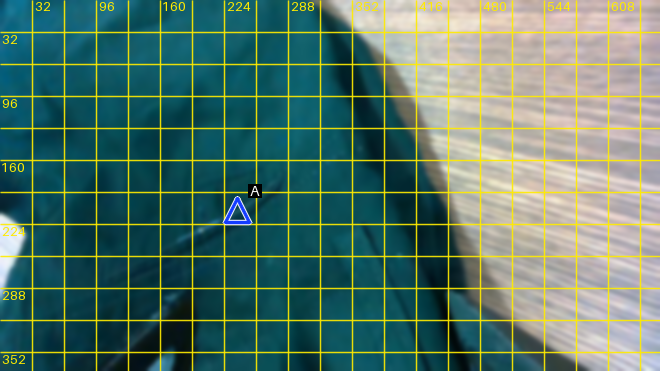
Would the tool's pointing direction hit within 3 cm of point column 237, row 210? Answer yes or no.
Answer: No.
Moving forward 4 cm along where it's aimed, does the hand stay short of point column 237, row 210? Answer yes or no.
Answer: Yes.
